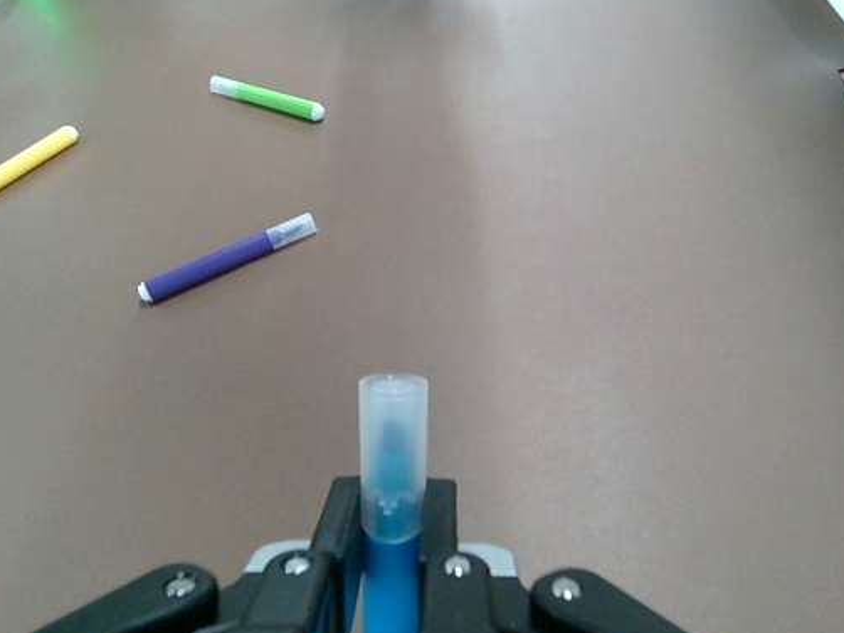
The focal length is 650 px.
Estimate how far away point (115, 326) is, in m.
0.446
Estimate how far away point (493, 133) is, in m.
0.552
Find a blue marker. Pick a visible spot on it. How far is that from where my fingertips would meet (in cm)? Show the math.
Where the fingertips would meet: pixel (398, 521), depth ~ 16.4 cm
Blue marker: pixel (170, 282), depth ~ 45.5 cm
Ahead = object depth - fingertip depth = 45.5 - 16.4 = 29.1 cm
Right of the fingertips ~ -17.9 cm
Down from the fingertips ~ -6.1 cm
Total distance = sqrt(ahead**2 + right**2 + down**2) = sqrt(29.1**2 + (-17.9)**2 + (-6.1)**2) = 34.7 cm
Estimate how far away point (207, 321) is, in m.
0.443
